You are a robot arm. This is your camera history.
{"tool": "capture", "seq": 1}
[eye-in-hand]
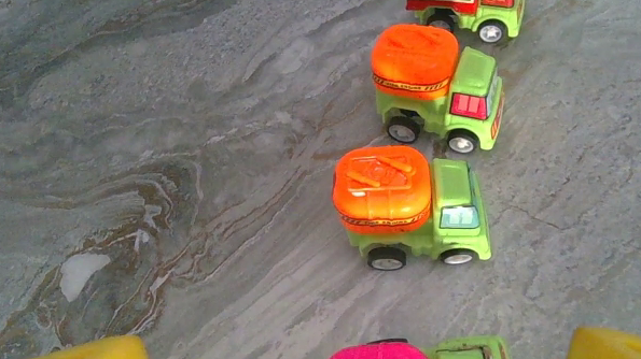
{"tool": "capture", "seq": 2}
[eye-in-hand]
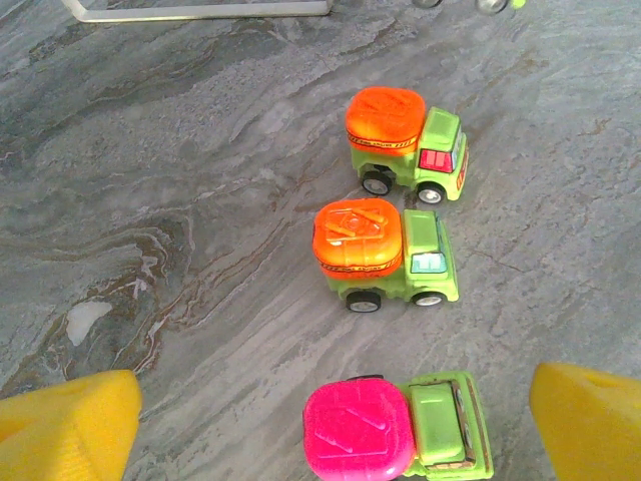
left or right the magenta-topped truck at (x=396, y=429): Right
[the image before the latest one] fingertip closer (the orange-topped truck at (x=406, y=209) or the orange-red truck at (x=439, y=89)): The orange-topped truck
